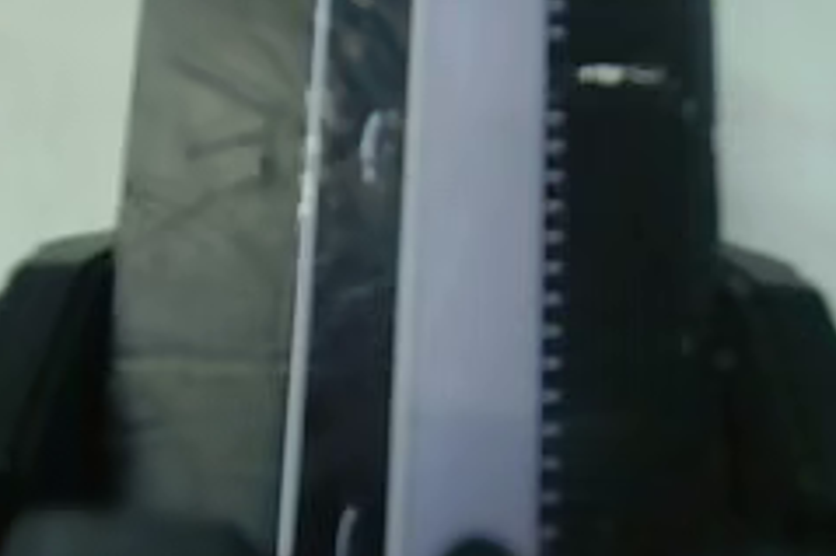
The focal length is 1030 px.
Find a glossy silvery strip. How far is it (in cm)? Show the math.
Position in the image: (477, 166)
Opposite edges: (404, 174), (544, 179)
Apparent span = √((544 - 404)² + (179 - 174)²) = 140 px
Actual span ≈ 1.3 cm
Depth = focal length × actual span / apparent span = 1030 × 1.3 / 140 = 9.6 cm
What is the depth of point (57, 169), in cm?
12.3
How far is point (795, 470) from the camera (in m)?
0.08
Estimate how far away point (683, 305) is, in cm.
9.3
